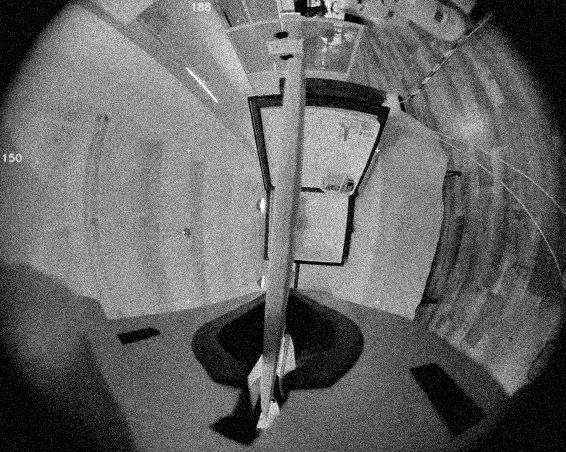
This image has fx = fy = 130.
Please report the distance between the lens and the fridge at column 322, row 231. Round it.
Along the camera's viewing axis, the fridge at column 322, row 231 is 89cm out.

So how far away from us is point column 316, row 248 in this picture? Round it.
From where the picture was taken, point column 316, row 248 is about 90cm away.

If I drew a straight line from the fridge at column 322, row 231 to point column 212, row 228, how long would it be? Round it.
The direct distance between the fridge at column 322, row 231 and point column 212, row 228 works out to 299cm.

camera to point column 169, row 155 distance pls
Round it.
The camera sees point column 169, row 155 at a depth of 190cm.

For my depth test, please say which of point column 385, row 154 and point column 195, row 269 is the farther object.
Measured from the camera, the farther of point column 385, row 154 and point column 195, row 269 is point column 195, row 269.

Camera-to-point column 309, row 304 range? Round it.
Seen from the camera, point column 309, row 304 lies at a depth of 8cm.

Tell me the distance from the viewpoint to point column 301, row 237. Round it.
The distance from the camera to point column 301, row 237 is 91cm.

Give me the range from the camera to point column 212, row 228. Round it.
The distance between the lens and point column 212, row 228 is 310cm.

